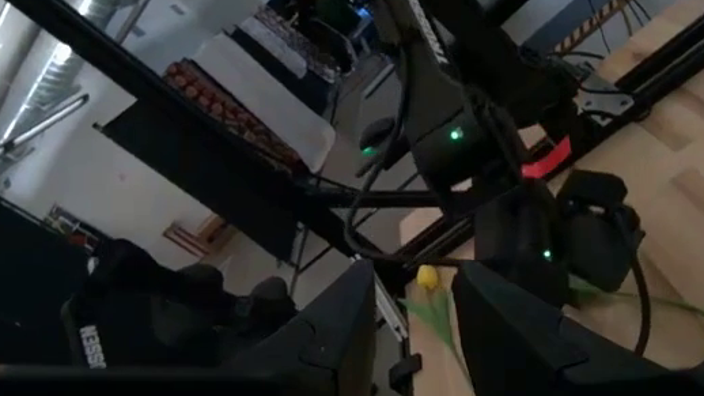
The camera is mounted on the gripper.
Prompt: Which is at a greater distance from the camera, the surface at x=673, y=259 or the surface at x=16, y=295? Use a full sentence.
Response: Of the pair the surface at x=673, y=259 and the surface at x=16, y=295, the one farther out is the surface at x=16, y=295.

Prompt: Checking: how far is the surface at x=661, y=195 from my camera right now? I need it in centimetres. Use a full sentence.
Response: The camera sees the surface at x=661, y=195 at a depth of 47.3 cm.

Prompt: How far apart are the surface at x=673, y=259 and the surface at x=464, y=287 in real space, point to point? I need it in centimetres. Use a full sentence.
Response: The surface at x=673, y=259 and the surface at x=464, y=287 sit about 44.1 cm from each other.

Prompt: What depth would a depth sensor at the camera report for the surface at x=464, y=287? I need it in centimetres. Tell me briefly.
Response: The depth at the surface at x=464, y=287 is 9.4 cm.

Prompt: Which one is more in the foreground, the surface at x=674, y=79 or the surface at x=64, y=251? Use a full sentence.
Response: Between the surface at x=674, y=79 and the surface at x=64, y=251, the one closer to the camera is the surface at x=674, y=79.

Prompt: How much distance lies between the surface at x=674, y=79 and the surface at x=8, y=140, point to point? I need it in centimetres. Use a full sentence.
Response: The actual distance between the surface at x=674, y=79 and the surface at x=8, y=140 is close to 545.7 cm.

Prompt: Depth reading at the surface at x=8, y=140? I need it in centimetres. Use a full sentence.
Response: Along the camera's viewing axis, the surface at x=8, y=140 is 448.1 cm out.

